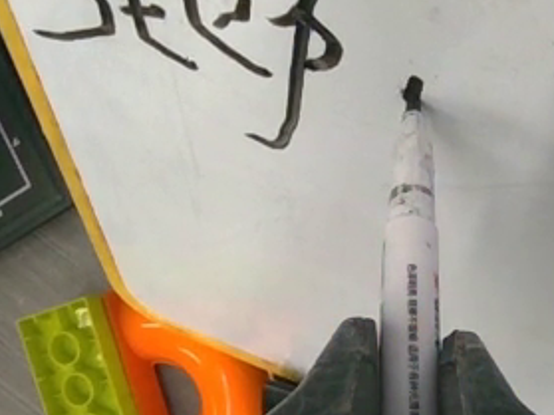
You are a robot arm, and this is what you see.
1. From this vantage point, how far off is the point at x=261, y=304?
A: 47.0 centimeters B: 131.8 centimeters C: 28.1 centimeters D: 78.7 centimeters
C
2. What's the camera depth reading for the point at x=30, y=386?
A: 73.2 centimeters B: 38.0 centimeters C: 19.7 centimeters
B
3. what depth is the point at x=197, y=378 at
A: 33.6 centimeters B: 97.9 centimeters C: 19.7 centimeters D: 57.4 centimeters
A
